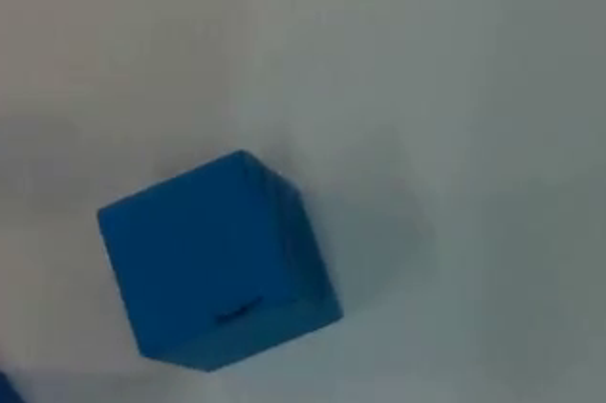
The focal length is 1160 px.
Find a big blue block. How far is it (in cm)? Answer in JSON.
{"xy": [218, 264], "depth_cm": 33.8}
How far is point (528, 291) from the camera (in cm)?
37.1
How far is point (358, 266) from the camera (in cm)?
38.3
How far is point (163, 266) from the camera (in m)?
0.34
